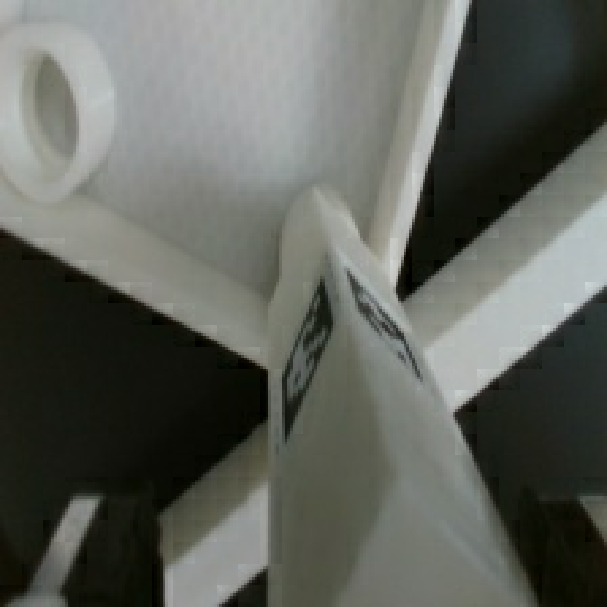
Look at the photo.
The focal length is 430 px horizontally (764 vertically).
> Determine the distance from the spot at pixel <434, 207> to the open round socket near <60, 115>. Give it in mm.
About 151 millimeters.
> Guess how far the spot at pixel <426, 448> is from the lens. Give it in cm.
About 7.3 centimeters.
